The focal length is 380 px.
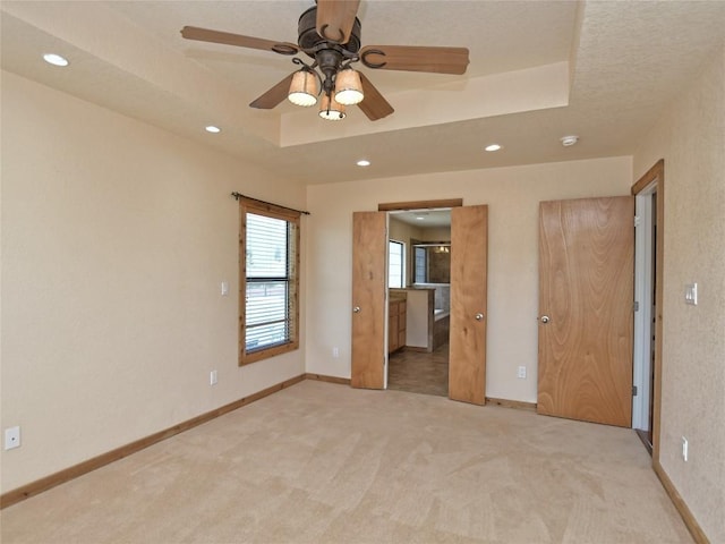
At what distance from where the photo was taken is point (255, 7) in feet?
6.62

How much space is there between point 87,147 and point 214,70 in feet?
3.25

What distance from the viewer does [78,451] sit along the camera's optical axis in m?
2.50

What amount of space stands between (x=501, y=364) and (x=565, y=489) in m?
1.64

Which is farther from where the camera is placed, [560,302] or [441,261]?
[441,261]

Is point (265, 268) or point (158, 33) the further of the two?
point (265, 268)

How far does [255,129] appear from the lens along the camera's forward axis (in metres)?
3.16

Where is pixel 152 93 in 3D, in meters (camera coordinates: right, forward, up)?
(-1.33, 2.43, 1.13)

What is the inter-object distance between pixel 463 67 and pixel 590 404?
3.20 meters

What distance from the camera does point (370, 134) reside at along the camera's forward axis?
10.1ft

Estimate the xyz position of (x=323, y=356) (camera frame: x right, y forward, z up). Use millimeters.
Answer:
(-491, 4812, -1060)

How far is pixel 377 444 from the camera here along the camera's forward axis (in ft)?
9.76

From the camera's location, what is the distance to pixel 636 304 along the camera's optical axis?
340 cm

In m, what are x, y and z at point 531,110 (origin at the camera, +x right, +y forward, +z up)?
(1.15, 2.59, 1.09)

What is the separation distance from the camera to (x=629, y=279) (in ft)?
11.1

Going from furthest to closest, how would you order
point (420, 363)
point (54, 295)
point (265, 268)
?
point (420, 363) → point (265, 268) → point (54, 295)

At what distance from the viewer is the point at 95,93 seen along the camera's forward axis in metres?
2.42

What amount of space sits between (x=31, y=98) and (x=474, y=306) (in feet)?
12.5

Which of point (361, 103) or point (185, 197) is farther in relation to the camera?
point (185, 197)

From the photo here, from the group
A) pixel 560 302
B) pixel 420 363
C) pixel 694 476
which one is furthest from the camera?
pixel 420 363

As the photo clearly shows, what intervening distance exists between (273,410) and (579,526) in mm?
2610

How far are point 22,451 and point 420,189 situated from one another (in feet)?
12.8

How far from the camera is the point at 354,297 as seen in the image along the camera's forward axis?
454 centimetres
